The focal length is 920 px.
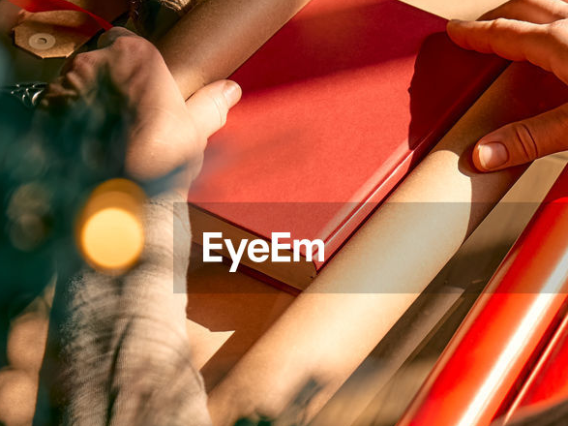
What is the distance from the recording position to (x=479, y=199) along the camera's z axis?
0.79 m

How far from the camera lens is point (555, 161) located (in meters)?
1.02

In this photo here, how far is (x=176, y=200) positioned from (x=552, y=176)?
0.46m

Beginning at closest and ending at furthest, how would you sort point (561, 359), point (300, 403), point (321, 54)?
point (300, 403)
point (561, 359)
point (321, 54)

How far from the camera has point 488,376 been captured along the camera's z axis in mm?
700

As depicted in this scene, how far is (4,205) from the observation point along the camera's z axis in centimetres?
30

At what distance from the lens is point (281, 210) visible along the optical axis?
2.47 feet

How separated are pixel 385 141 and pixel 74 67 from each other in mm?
277

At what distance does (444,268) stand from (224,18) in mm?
416

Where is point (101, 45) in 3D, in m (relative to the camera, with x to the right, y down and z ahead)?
(-0.17, -0.15, 0.87)

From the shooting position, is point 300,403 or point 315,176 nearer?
point 300,403

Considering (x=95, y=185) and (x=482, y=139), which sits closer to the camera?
(x=95, y=185)

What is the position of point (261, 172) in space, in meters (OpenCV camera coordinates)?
(-0.02, -0.03, 0.77)

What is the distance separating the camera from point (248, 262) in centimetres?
79

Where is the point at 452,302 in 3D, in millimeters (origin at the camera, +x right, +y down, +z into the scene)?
(198, 105, 1066)

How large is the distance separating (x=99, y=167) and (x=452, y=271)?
80 centimetres

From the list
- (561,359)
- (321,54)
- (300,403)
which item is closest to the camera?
(300,403)

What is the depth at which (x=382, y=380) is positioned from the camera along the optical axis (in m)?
0.95

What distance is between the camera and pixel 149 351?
59cm

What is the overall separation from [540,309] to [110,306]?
34 centimetres

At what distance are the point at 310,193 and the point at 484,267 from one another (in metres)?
0.37

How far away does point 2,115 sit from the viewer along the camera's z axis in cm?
33

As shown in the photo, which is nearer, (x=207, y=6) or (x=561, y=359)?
(x=561, y=359)
